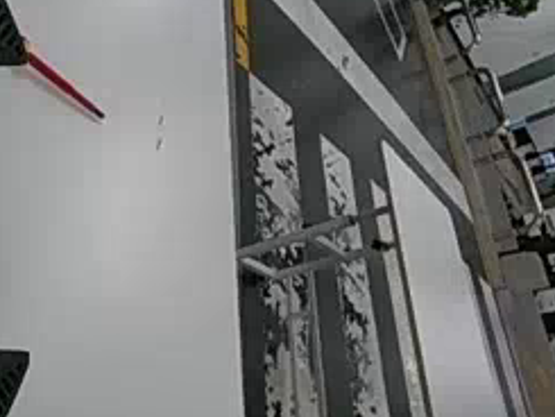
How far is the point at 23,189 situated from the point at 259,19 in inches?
104.93

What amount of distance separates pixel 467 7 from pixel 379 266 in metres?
5.851

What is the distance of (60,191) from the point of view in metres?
0.425

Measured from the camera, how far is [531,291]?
631.7cm

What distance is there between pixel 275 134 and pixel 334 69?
54.74 inches

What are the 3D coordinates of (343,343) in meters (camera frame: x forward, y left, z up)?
(2.486, -0.311, -0.662)

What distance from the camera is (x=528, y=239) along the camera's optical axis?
6920mm

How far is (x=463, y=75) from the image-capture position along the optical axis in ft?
24.219

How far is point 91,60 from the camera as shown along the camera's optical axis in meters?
0.513

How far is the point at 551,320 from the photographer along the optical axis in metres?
7.697

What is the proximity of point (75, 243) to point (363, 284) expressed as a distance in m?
2.631

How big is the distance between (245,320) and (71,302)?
1498mm

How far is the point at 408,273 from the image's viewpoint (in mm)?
1228

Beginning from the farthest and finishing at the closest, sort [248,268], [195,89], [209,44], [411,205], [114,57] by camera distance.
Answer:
1. [248,268]
2. [411,205]
3. [209,44]
4. [195,89]
5. [114,57]

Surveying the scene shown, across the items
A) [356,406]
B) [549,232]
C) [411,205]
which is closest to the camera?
[411,205]

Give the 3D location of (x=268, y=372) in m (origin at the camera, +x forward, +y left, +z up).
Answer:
(1.875, 0.040, -0.621)

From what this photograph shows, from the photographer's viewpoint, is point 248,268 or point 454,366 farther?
point 248,268

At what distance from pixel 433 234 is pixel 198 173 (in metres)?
1.076

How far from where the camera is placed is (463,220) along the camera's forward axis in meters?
5.904

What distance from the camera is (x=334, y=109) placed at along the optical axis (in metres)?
3.419

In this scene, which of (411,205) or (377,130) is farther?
(377,130)

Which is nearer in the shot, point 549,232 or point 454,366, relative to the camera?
point 454,366

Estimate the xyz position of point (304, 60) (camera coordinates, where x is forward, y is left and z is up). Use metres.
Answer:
(3.244, -0.165, 0.967)
